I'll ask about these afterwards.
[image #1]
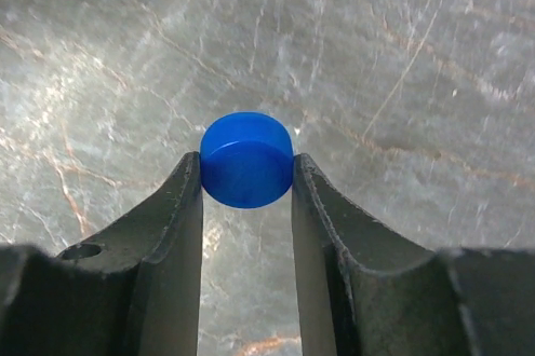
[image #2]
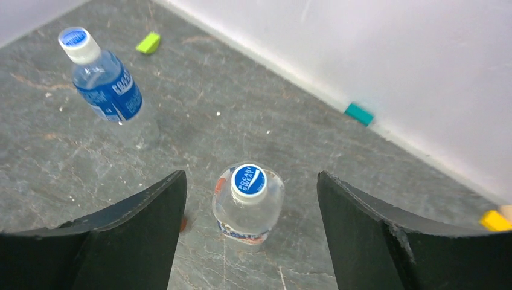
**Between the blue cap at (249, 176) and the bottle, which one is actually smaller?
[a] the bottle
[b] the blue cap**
[b] the blue cap

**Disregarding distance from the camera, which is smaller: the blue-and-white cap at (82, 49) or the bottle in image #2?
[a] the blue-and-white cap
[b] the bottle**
[a] the blue-and-white cap

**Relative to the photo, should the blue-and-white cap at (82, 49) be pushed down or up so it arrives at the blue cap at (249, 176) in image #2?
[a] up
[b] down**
[b] down

